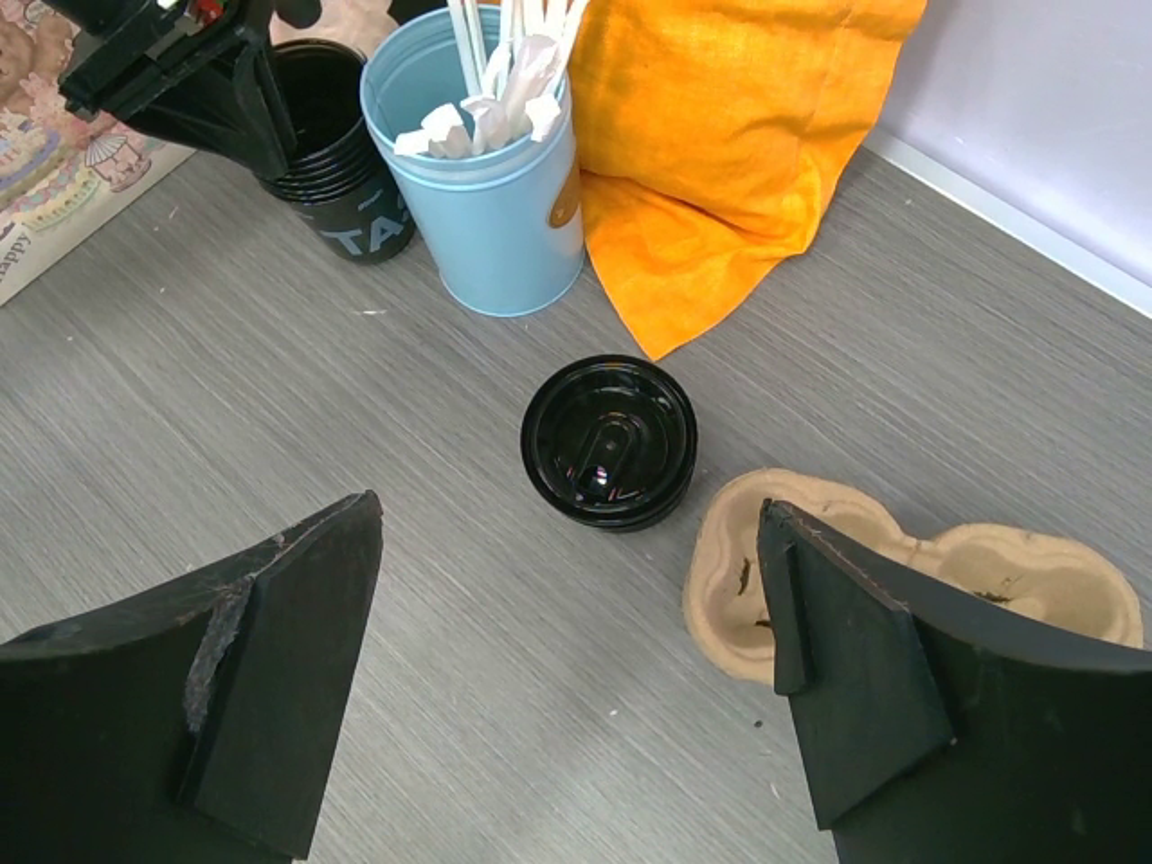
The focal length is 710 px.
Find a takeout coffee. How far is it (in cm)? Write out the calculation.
Location: (609, 441)
Endpoints: (521, 443), (697, 443)
Size in the image = 697 - 521 = 176 px
Physical size ≈ 9.0 cm
Depth = focal length × physical size / size in the image = 710 × 9.0 / 176 = 36.3 cm
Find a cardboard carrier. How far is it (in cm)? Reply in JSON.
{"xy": [720, 558], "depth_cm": 36.0}
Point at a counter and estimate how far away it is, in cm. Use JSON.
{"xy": [450, 594], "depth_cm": 42.7}
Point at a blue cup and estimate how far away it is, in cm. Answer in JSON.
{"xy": [486, 198], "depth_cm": 36.7}
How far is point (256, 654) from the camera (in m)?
0.09
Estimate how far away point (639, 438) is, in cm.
36.9
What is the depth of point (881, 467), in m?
0.43
